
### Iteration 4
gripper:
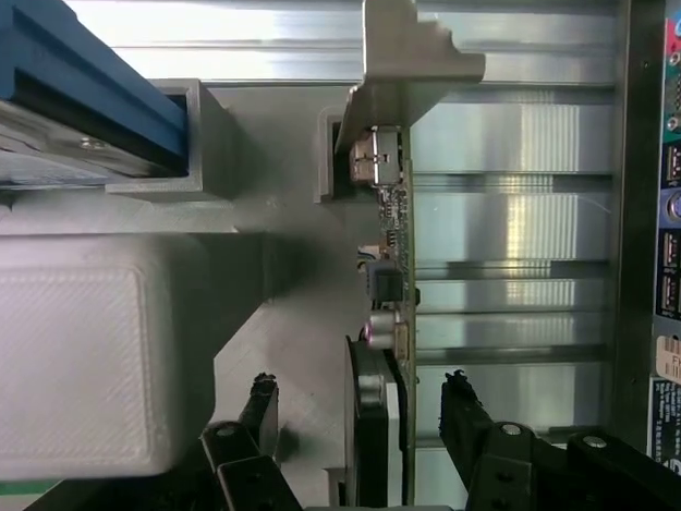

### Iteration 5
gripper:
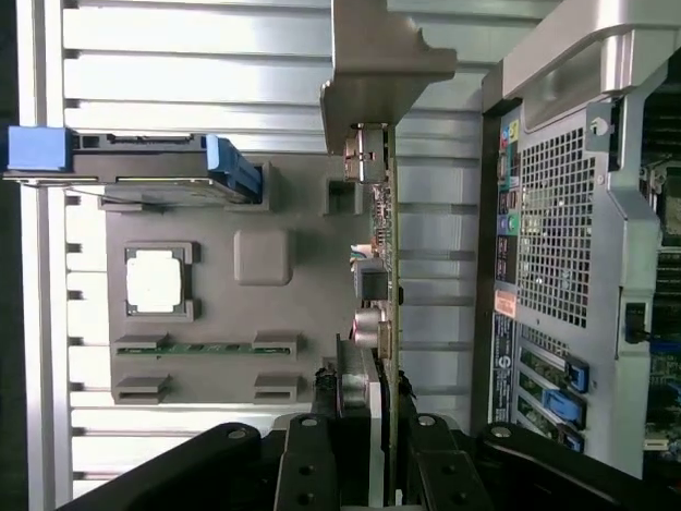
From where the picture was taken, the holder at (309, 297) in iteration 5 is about 36.1 centimeters away.

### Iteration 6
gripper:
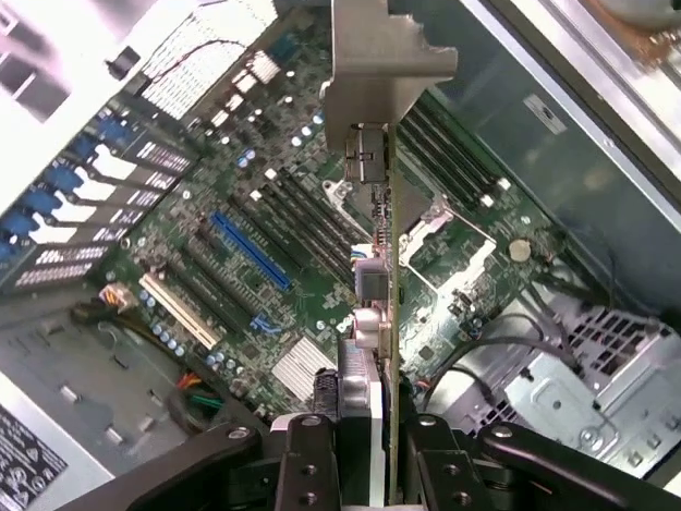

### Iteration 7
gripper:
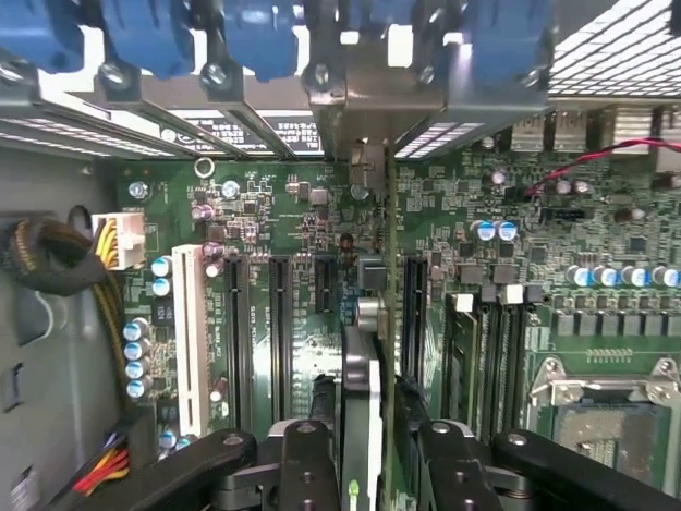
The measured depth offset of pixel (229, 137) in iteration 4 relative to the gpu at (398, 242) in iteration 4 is 6.3 centimeters.
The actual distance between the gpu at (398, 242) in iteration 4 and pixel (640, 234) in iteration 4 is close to 12.9 centimeters.
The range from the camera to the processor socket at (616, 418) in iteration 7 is 20.5 centimeters.
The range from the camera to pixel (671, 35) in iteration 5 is 19.8 centimeters.
